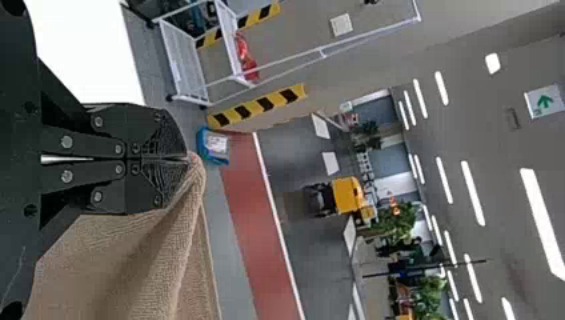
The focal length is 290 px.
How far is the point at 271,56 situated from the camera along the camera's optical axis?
207.9 cm

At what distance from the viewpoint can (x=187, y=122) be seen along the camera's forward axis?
1.995 meters

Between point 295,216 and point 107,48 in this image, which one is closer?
point 107,48

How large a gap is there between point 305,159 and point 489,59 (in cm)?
289.1

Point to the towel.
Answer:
(133, 266)

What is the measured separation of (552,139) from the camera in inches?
105.03

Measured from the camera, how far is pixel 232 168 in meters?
2.491

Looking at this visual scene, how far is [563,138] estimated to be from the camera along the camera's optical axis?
2524mm

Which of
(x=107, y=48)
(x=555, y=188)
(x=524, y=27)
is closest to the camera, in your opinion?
(x=107, y=48)

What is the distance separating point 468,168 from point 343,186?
2.664m

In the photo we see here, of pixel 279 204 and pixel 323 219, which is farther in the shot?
pixel 323 219

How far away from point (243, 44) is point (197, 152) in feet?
2.618

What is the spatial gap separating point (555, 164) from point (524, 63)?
1.019m

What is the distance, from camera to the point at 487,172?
454.9 centimetres

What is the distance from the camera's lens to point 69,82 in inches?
15.26

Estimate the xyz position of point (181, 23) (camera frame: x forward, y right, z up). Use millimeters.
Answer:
(2282, -802, 1078)

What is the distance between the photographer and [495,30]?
5.635ft

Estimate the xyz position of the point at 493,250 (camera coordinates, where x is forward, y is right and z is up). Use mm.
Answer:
(5299, 3915, -1695)
